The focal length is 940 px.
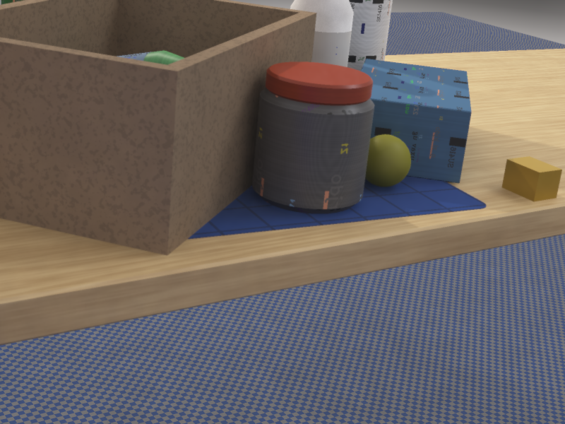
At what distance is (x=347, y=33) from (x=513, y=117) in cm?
25.9

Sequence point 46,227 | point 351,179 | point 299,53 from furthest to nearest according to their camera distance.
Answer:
point 299,53, point 351,179, point 46,227

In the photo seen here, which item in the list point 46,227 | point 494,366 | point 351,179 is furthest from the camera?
point 494,366

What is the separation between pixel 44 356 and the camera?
182.7cm

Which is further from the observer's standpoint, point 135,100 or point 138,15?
point 138,15

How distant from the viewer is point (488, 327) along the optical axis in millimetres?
2126

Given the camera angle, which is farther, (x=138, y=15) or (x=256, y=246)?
(x=138, y=15)

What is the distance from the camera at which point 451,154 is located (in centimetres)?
79.2

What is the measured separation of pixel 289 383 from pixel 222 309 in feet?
1.068

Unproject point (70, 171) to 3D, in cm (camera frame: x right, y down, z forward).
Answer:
(-13.6, -2.6, 60.4)

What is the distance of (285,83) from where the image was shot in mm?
670

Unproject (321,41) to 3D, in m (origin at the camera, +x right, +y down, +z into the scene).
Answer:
(0.037, -0.159, 0.876)

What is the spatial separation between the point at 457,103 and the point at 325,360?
1185 millimetres

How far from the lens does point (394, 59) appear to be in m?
1.305

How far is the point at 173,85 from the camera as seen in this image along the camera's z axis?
563 millimetres

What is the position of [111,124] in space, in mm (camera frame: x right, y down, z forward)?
(-107, -54, 585)

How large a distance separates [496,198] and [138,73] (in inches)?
13.44

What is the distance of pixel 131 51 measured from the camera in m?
0.884

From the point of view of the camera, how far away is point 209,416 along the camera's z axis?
5.532ft

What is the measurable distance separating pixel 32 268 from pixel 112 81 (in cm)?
12.3

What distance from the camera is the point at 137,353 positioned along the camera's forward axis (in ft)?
6.138

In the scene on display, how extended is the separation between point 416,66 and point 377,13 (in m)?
0.068

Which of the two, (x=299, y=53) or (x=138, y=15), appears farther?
(x=138, y=15)
